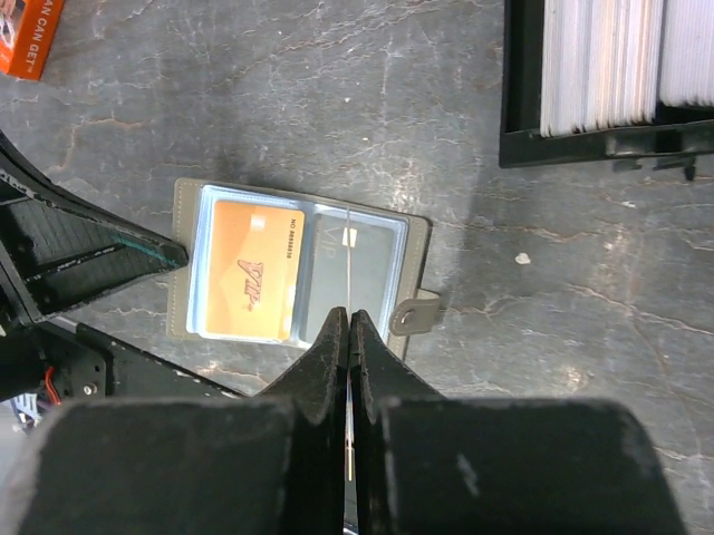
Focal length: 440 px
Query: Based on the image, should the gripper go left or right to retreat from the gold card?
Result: right
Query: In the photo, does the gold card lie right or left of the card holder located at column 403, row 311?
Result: left
